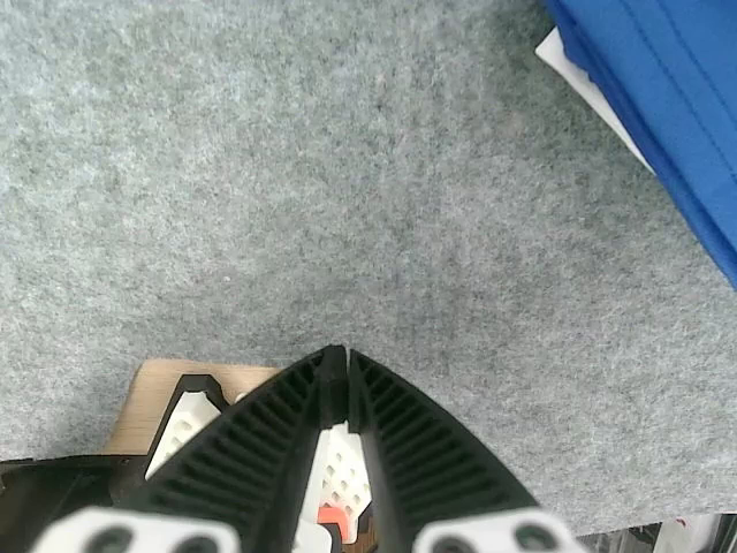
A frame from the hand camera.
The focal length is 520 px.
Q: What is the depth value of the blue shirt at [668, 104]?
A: Maybe 13.5 centimeters.
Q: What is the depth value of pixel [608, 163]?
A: Maybe 17.6 centimeters.
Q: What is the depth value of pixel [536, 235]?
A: Maybe 19.0 centimeters.
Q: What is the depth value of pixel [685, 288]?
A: Maybe 19.6 centimeters.
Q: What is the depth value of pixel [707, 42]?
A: Maybe 12.9 centimeters.
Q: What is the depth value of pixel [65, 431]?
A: Maybe 25.2 centimeters.
